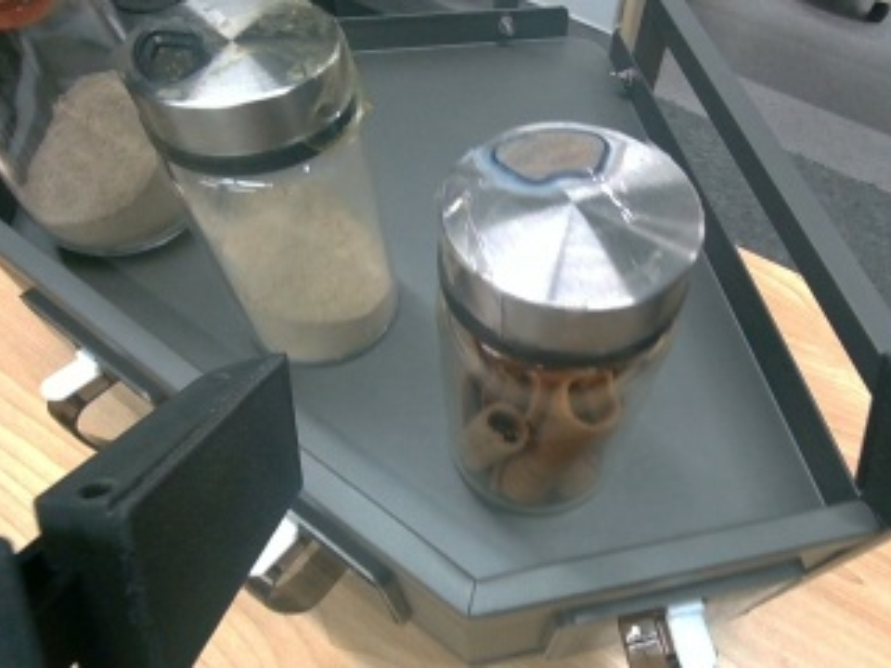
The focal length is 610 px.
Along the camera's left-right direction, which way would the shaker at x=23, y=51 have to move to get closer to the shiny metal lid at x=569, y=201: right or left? Right
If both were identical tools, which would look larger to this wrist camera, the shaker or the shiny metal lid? The shiny metal lid
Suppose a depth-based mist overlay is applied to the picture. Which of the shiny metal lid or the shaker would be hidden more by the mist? The shaker
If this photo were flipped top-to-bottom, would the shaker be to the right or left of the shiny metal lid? Left
